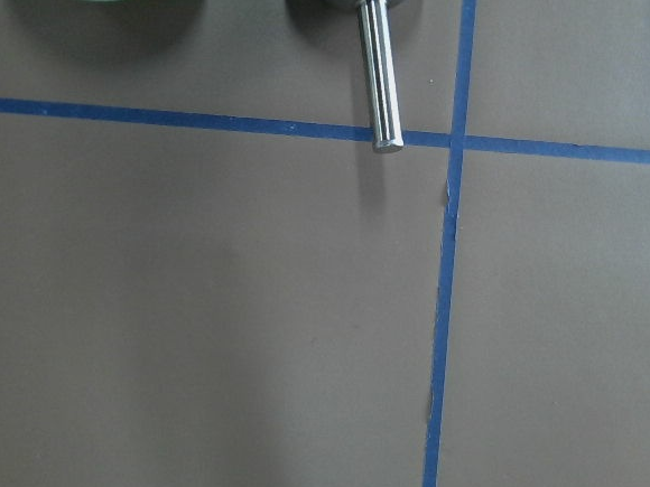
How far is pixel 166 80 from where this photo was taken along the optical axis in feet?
1.185

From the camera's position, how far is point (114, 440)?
0.368 meters

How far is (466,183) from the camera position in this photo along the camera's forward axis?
1.213ft

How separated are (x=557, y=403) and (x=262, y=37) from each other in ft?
1.112

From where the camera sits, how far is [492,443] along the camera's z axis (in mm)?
377

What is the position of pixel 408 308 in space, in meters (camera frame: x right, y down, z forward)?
(0.060, 0.047, 0.372)

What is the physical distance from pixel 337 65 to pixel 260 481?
302 millimetres

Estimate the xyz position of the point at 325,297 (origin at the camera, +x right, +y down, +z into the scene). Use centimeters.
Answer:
(0.0, 3.8, 37.0)

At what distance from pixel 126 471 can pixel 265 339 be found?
0.135 metres

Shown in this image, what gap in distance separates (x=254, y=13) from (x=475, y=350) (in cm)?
28.6

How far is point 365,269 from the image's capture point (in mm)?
370

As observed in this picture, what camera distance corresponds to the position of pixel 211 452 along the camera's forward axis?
14.59 inches

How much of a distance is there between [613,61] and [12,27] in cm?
42.1

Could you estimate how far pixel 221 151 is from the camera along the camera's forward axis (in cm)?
36.4

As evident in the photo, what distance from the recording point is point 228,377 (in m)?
0.369

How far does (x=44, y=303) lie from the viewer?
0.363 meters

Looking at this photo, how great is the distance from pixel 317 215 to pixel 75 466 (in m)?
0.246

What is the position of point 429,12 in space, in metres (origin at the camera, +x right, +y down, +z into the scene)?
(0.074, -0.163, 0.365)
